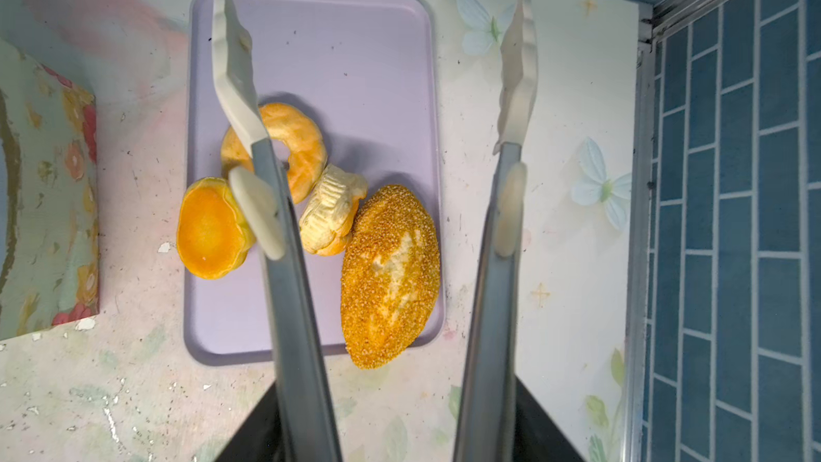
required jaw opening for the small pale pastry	4.4 cm.
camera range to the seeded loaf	32.9 cm.
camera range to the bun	32.0 cm.
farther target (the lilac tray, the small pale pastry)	The lilac tray.
